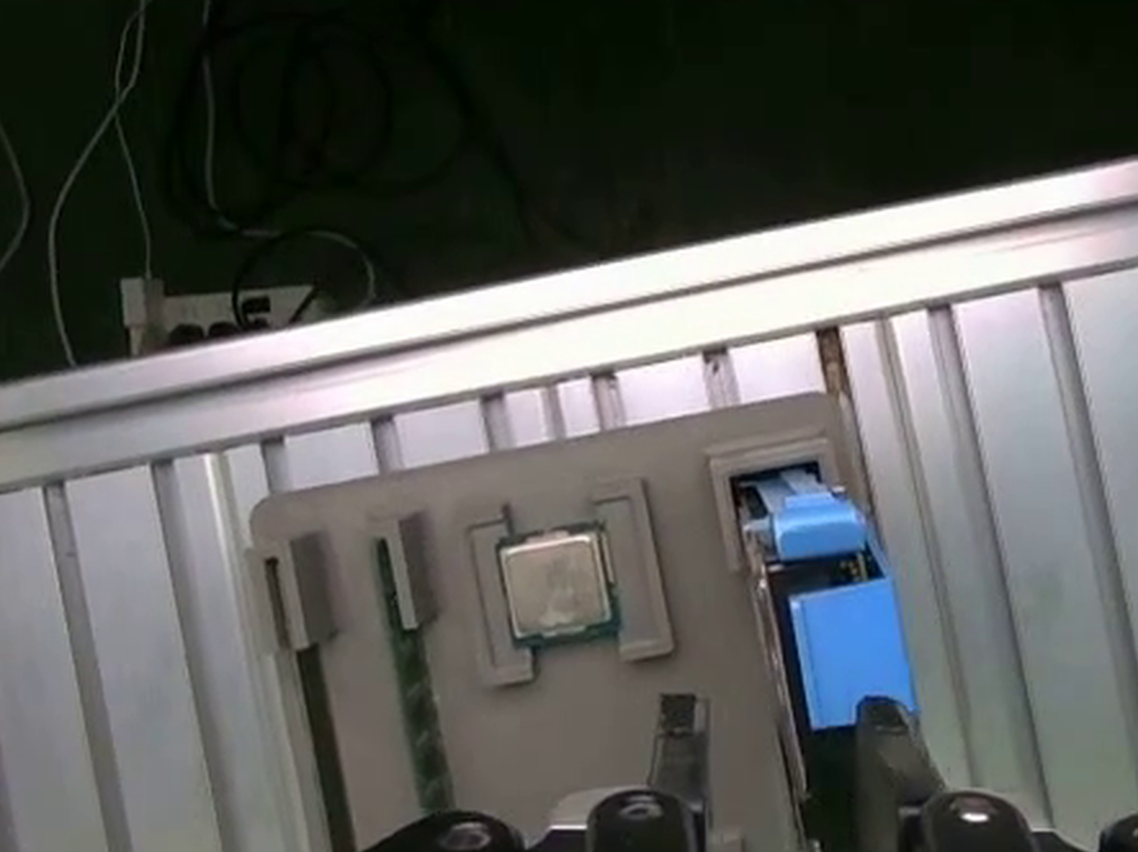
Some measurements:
which is deeper the processor chip or the power strip at (160, 320)

The power strip sits farther back.

How wide does the hand have to open to take the processor chip? No need to be exact.

I'd put it at 0.03 metres.

